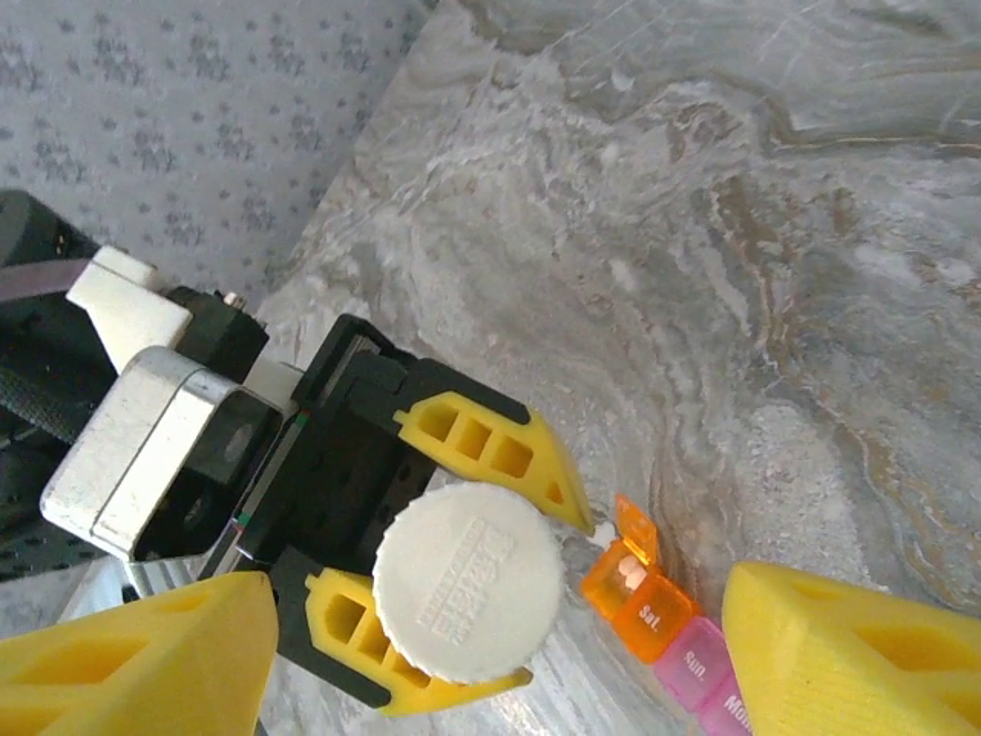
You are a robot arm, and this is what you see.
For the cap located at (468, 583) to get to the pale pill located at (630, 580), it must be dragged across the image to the right.
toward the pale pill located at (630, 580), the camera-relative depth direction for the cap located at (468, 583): farther
